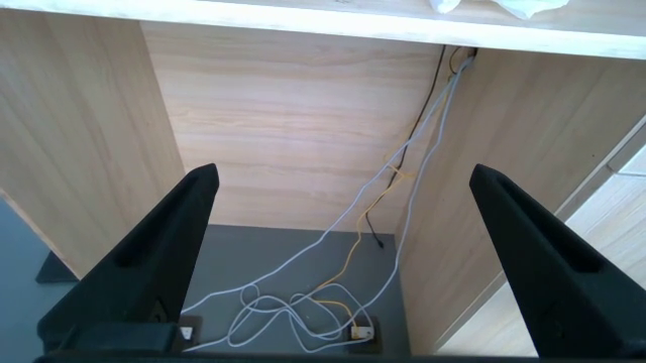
Out of pixel (296, 204) and pixel (567, 179), which is closer in?
a) pixel (567, 179) b) pixel (296, 204)
a
Need to know the nearer one: pixel (571, 43) or pixel (509, 343).
a) pixel (571, 43) b) pixel (509, 343)
a
Distance from pixel (581, 58) to pixel (571, 43)?
a) 61.9 cm b) 41.3 cm c) 27.5 cm
c
Pixel (509, 343) to pixel (627, 81), how far?
a) 64.9 cm b) 106.5 cm
a
Pixel (627, 81) further away than pixel (232, 234)?
a) Yes b) No
b
Give me the depth of pixel (581, 58).
a) 46.7 cm b) 29.9 cm c) 73.0 cm
a
